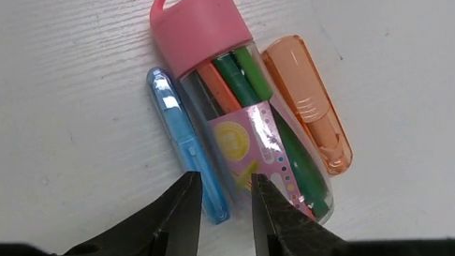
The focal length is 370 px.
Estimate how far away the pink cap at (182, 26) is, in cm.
17.0
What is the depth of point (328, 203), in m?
0.176
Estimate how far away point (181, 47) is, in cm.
16.3
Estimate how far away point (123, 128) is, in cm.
19.1
